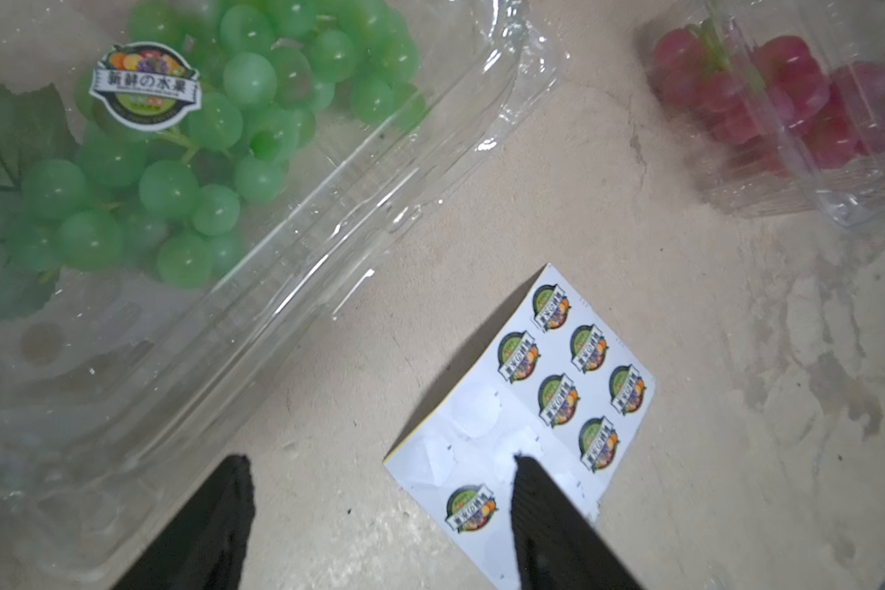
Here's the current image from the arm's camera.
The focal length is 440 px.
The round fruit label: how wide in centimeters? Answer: 2.3
